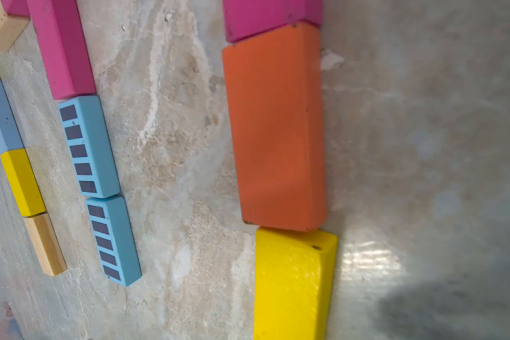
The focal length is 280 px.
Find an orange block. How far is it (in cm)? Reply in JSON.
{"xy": [273, 63], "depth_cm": 8.7}
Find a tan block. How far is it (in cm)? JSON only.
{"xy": [1, 27], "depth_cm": 19.6}
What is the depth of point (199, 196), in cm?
14.5
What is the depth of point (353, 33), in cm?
8.5
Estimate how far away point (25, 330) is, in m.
0.54
